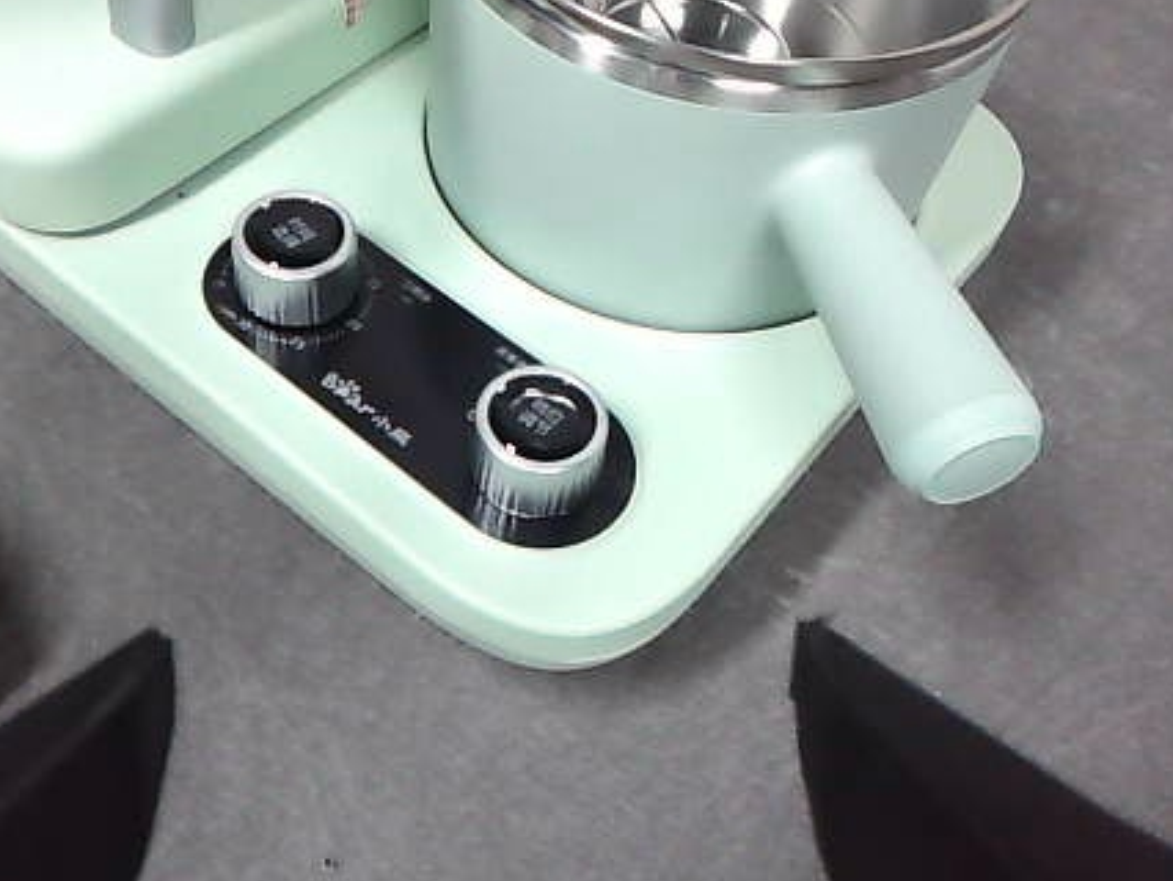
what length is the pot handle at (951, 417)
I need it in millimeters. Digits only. 86
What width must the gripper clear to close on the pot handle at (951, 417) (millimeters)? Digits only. 29
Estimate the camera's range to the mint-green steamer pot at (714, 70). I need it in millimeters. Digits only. 276
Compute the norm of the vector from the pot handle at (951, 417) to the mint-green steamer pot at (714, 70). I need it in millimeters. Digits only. 91
